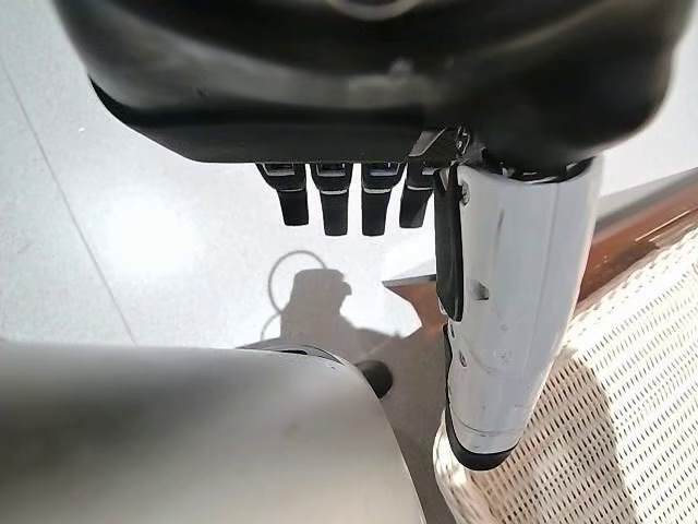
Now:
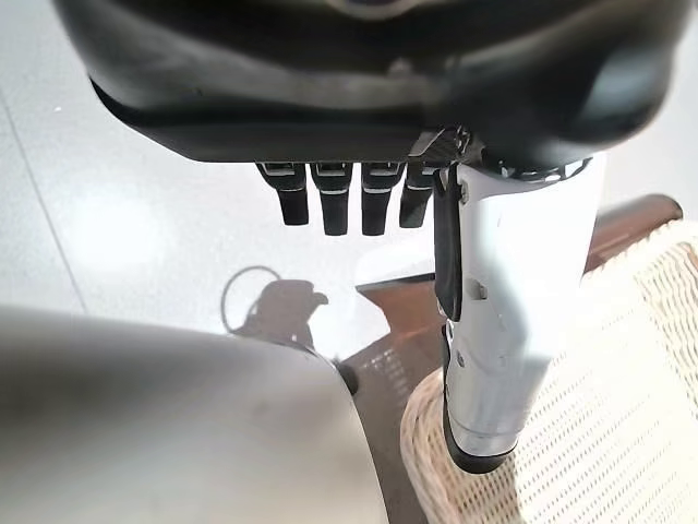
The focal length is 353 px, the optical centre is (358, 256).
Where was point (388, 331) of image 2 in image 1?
[420, 325]
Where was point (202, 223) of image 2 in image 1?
[226, 229]
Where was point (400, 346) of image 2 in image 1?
[433, 340]
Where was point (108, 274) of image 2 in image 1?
[143, 287]
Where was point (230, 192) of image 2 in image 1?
[251, 196]
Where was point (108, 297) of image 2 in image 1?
[145, 309]
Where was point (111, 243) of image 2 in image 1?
[143, 257]
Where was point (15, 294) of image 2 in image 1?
[61, 311]
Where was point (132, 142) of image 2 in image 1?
[153, 155]
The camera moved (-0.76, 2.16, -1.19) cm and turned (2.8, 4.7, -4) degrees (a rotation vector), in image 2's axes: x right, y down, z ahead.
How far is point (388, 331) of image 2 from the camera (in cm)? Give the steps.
Same point in image 1: (420, 325)
Lens distortion: small
With the camera's turn undone = (420, 325) rotated by (-2.8, -4.7, 4) degrees = (385, 345)
Parallax in y = 345 - 331 = 14 px
Pixels from centre = 345 - 256 = 89 px
Depth = (focal length · move down - pixels from centre · move ahead) / parallax = (353 · 2.16 - 89 · (-1.19)) / 14 = (762.48 - (-105.91)) / 14 = 868.39 / 14 = 62.0 cm
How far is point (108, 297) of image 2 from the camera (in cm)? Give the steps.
Same point in image 1: (145, 309)
Lens distortion: small
With the camera's turn undone = (145, 309) rotated by (-2.8, -4.7, 4) degrees = (97, 313)
Parallax in y = 313 - 297 = 16 px
Pixels from centre = 313 - 256 = 57 px
Depth = (focal length · move down - pixels from centre · move ahead) / parallax = (353 · 2.16 - 57 · (-1.19)) / 16 = (762.48 - (-67.83)) / 16 = 830.31 / 16 = 51.9 cm
